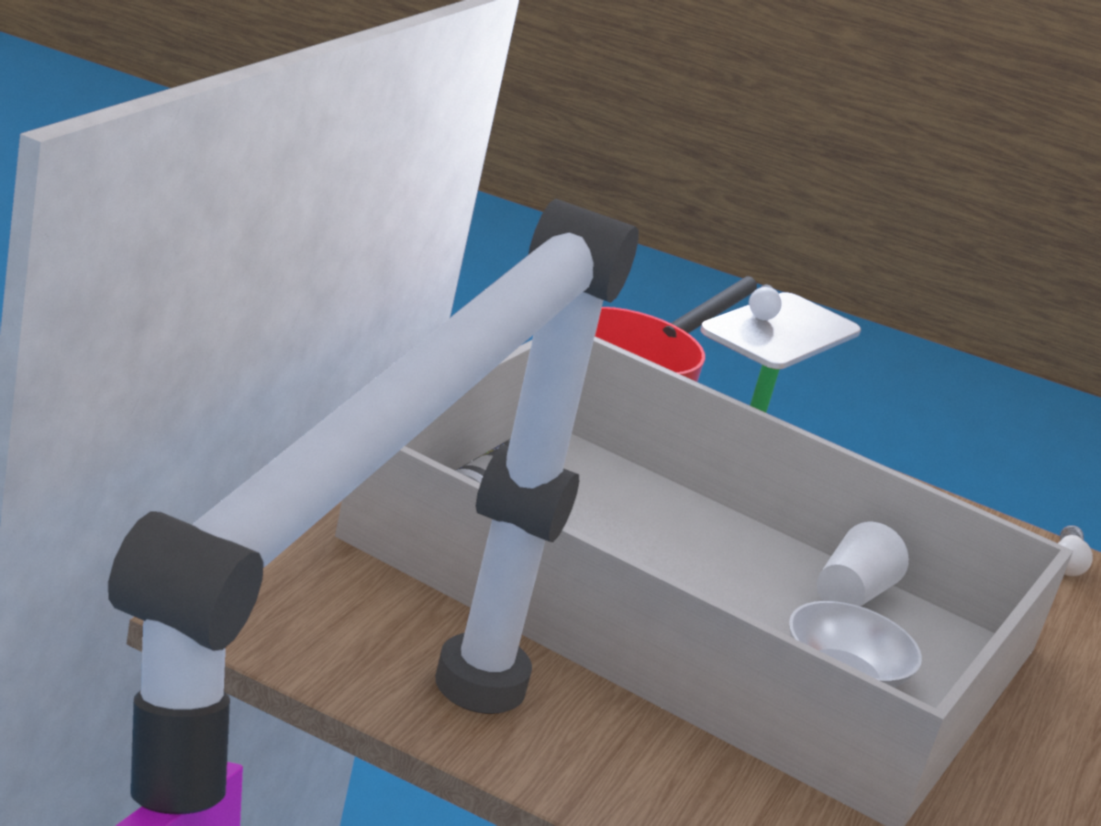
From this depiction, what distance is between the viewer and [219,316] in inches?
72.99

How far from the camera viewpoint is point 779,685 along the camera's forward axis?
5.267ft

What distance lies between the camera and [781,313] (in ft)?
7.01

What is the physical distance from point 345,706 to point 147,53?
14.412ft

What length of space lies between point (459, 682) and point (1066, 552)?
2.133 feet

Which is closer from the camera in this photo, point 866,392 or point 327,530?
point 327,530

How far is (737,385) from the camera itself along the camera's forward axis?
4.62 metres

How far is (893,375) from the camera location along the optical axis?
4.90 m

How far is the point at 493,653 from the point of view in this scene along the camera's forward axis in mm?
1595

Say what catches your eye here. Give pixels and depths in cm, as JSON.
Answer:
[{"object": "bulb", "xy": [765, 303], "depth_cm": 208.3}, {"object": "bowl", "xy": [858, 640], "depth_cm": 182.2}]

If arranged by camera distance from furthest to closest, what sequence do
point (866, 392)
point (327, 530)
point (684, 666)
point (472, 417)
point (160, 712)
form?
1. point (866, 392)
2. point (472, 417)
3. point (327, 530)
4. point (684, 666)
5. point (160, 712)

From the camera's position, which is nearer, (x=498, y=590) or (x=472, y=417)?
(x=498, y=590)

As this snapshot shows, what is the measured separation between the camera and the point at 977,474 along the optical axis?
4.47 meters

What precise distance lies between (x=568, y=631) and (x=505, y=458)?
0.779ft

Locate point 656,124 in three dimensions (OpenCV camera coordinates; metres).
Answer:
(0.294, -0.802, 5.204)

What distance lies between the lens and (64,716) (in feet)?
6.14

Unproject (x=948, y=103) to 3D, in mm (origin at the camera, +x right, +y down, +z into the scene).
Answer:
(1047, -815, 4929)

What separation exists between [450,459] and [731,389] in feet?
8.88
